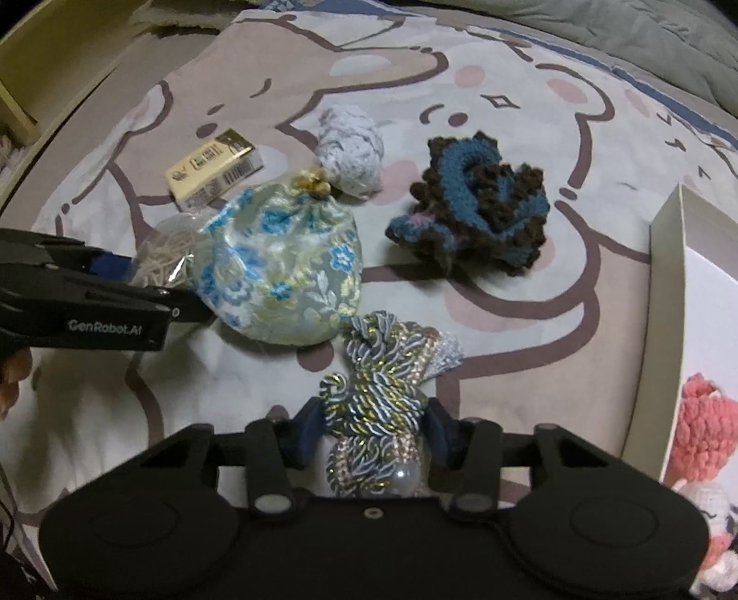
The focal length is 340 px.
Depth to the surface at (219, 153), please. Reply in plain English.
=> Close to 0.227 meters.
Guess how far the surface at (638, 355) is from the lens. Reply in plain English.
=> Looks like 0.163 meters.
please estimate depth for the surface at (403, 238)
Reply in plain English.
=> I'd say 0.169 meters.
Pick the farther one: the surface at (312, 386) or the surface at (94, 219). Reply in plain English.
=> That's the surface at (94, 219).
